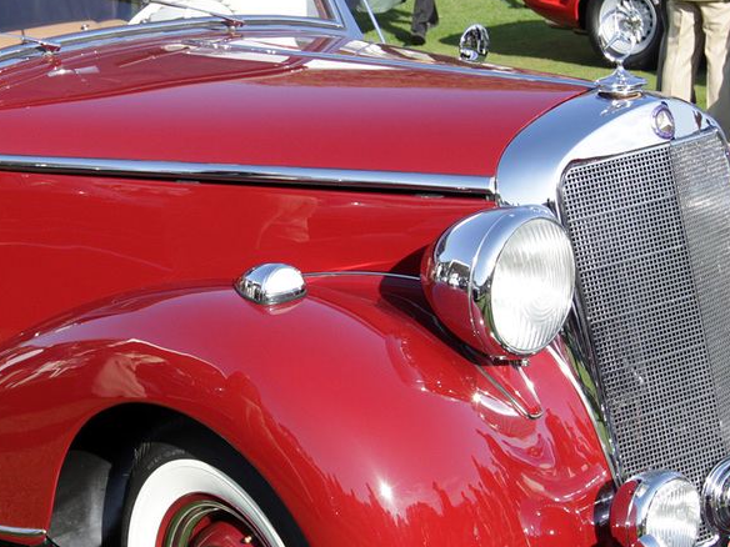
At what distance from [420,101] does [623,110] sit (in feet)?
1.31

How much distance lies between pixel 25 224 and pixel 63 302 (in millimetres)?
194

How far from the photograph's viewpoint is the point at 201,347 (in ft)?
7.84

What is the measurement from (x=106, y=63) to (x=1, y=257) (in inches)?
22.3

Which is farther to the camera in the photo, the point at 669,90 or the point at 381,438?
the point at 669,90

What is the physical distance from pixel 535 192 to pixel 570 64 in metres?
8.04

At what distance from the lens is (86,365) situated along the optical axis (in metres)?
2.58

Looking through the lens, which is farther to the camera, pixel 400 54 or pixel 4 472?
pixel 400 54

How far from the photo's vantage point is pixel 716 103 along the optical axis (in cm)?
732

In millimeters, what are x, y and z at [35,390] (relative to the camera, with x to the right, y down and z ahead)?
(-650, 231, 2692)

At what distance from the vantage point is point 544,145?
2551mm

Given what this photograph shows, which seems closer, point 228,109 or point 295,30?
point 228,109

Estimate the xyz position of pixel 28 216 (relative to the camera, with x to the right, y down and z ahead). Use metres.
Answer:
(-0.74, -0.13, 2.99)

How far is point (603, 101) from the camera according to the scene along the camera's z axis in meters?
2.67

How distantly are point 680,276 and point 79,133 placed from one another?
1.27 metres

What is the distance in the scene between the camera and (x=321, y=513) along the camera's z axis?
2.21 m

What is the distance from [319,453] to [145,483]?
1.79 feet

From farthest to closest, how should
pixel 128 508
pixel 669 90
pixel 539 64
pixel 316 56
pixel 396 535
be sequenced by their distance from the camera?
pixel 539 64, pixel 669 90, pixel 316 56, pixel 128 508, pixel 396 535

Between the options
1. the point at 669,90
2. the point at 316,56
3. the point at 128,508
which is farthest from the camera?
the point at 669,90

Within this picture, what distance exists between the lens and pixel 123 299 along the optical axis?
270 cm

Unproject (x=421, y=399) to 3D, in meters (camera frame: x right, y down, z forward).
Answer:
(0.09, 0.21, 2.30)

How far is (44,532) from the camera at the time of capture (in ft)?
9.20

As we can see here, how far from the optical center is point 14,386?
2.74 metres
